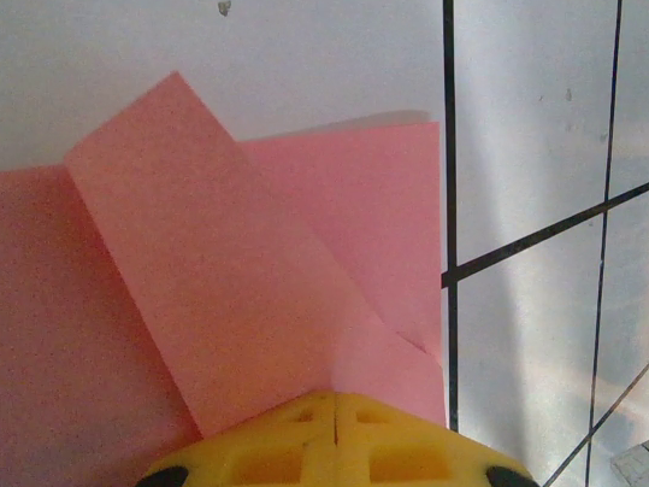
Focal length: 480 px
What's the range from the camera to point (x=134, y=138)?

It's roughly 6.2 cm from the lens.

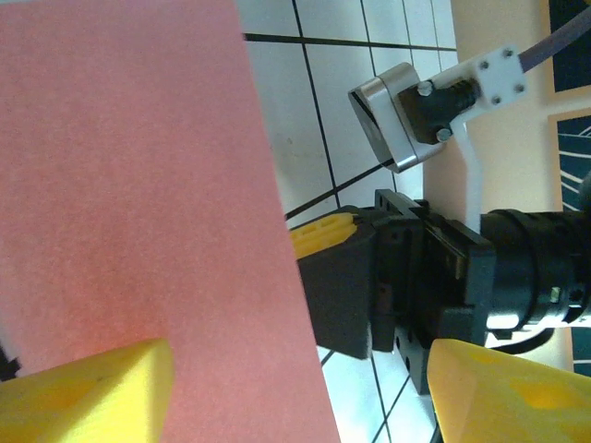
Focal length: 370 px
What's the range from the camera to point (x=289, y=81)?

It's roughly 22.0 cm from the lens.

